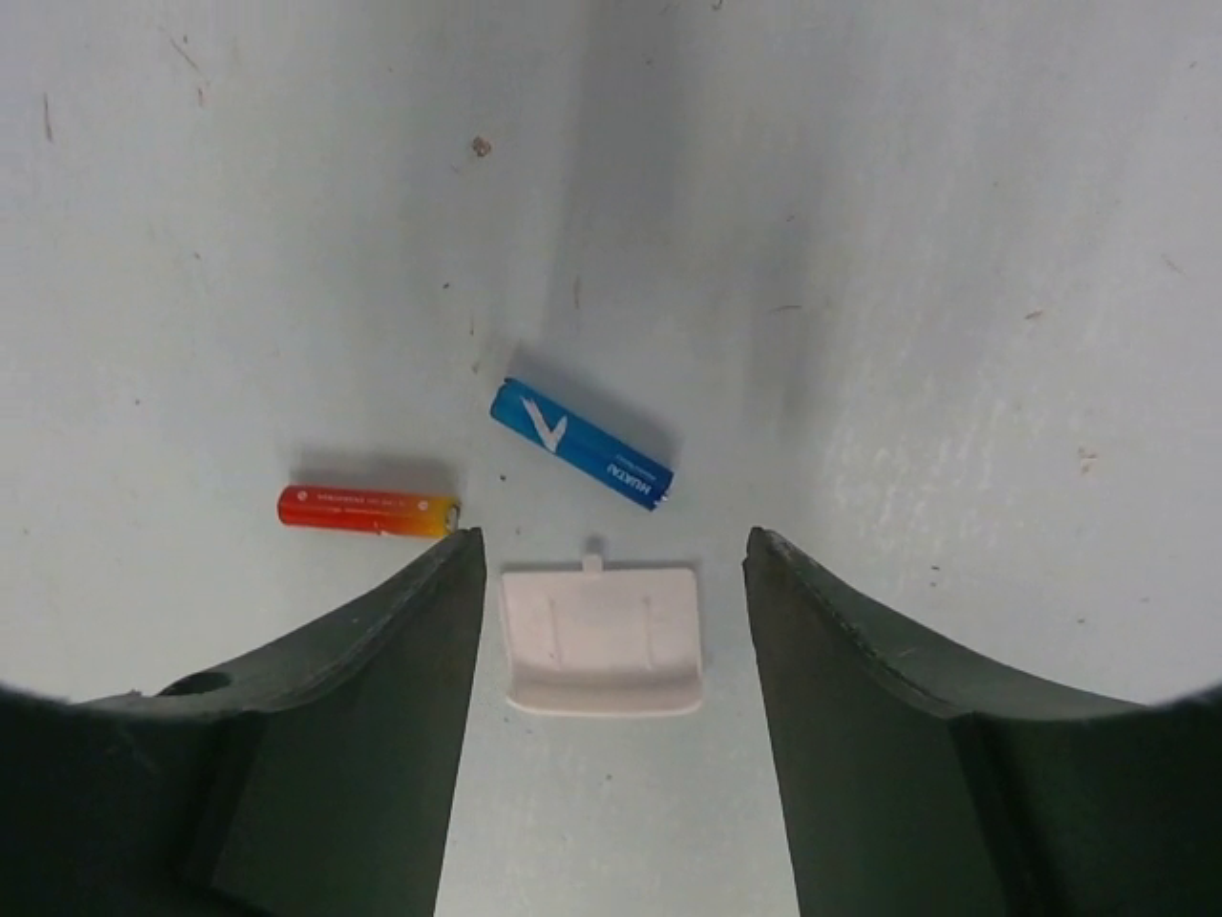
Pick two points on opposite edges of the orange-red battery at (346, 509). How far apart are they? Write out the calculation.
Real size ~ 4.4 cm
Opposite edges: (279, 504), (456, 518)
Apparent size = sqrt((456 - 279)**2 + (518 - 504)**2) = 178 px
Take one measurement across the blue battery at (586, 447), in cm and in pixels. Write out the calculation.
Real size ~ 4.3 cm
Opposite edges: (496, 393), (665, 494)
Apparent size = sqrt((665 - 496)**2 + (494 - 393)**2) = 197 px
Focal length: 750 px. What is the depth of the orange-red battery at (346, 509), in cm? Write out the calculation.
Distance = focal length * real size / apparent size = 750 * 4.4 / 178 = 18.5 cm
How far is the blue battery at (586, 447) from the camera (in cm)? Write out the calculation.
Distance = focal length * real size / apparent size = 750 * 4.3 / 197 = 16.4 cm
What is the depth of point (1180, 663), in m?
0.17
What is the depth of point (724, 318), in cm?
16.0
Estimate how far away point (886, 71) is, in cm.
14.3
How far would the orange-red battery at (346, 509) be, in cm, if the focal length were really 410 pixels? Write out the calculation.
Distance = focal length * real size / apparent size = 410 * 4.4 / 178 = 10.1 cm
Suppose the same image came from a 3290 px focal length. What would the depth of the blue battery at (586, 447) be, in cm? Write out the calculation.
Distance = focal length * real size / apparent size = 3290 * 4.3 / 197 = 71.8 cm
